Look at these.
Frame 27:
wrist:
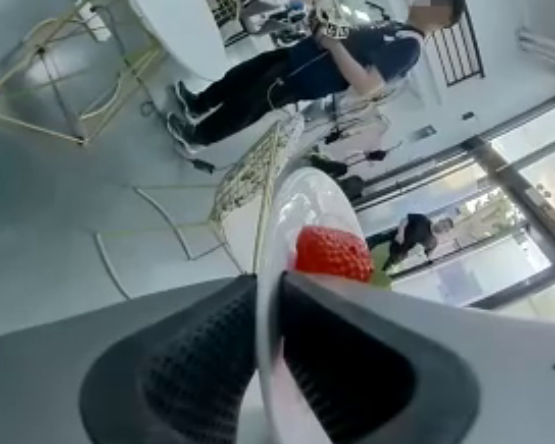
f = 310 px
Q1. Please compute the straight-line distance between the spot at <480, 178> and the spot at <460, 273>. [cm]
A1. 145 centimeters.

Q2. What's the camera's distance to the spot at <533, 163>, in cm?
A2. 360 centimeters.

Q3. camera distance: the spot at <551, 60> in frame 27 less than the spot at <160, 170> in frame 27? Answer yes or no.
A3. No.

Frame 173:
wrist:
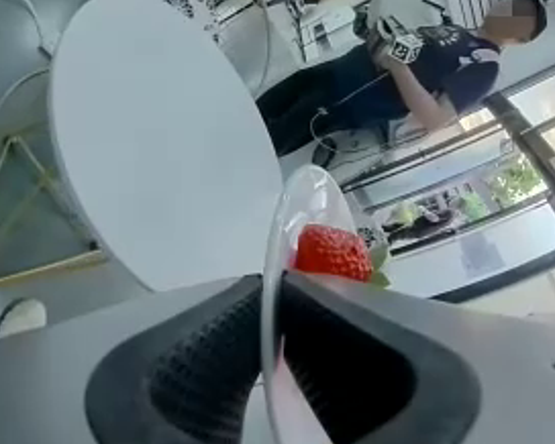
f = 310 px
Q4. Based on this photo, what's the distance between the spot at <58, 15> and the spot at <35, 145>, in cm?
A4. 57 centimeters.

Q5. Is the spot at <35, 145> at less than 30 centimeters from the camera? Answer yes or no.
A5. No.

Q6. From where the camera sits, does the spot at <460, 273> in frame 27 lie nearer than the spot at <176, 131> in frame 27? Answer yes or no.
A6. No.

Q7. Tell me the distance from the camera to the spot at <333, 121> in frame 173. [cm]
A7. 114 centimeters.

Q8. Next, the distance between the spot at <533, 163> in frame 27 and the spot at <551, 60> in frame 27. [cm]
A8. 213 centimeters.

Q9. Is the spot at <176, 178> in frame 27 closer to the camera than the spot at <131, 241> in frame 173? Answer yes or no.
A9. No.

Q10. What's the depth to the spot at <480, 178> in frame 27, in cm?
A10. 381 centimeters.

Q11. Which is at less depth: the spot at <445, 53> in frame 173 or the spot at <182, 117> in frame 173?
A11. The spot at <182, 117> in frame 173.

